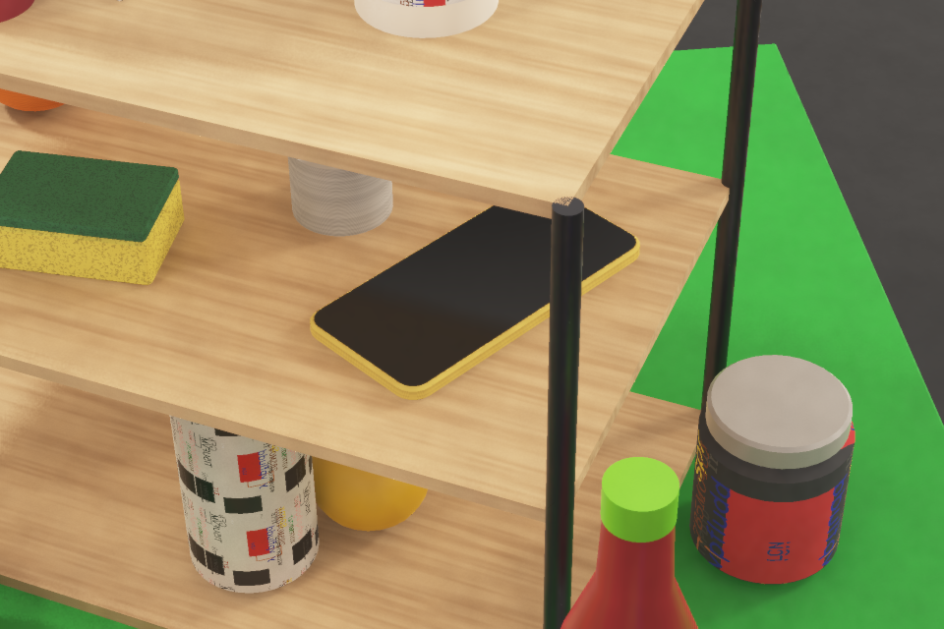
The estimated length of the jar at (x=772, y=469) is 12 centimeters.
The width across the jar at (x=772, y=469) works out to 8 centimeters.
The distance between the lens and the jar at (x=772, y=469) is 97 centimeters.
